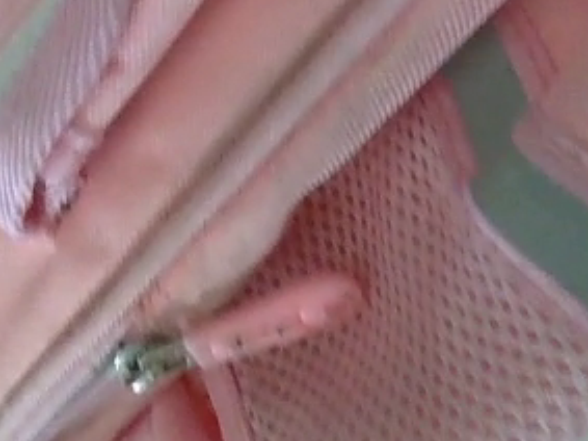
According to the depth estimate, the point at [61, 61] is 124 millimeters from the camera.
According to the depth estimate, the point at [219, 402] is 148 millimeters from the camera.
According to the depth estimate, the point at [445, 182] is 122 millimeters from the camera.
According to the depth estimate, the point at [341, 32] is 110 millimeters from the camera.
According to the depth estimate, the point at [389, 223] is 129 millimeters from the camera.
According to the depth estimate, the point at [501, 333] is 113 millimeters from the camera.
